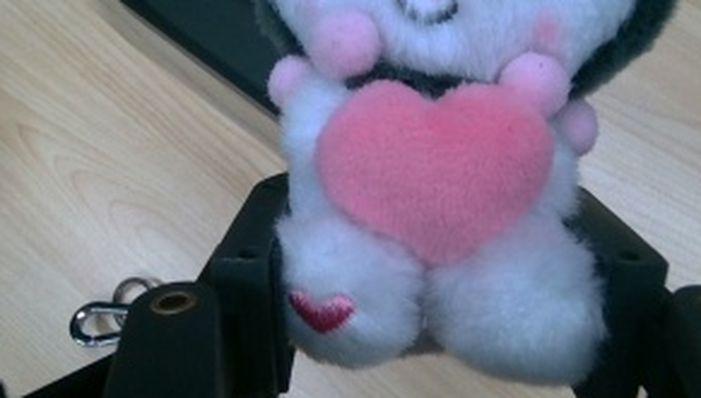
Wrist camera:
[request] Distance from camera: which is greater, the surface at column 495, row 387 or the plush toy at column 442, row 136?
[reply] The surface at column 495, row 387
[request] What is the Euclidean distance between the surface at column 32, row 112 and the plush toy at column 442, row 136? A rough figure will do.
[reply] Approximately 323 millimetres
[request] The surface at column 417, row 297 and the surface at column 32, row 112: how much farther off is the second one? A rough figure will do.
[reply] Approximately 247 millimetres
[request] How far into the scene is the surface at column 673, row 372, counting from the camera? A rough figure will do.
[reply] Approximately 65 millimetres
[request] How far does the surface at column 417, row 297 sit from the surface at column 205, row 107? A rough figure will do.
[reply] Approximately 260 millimetres
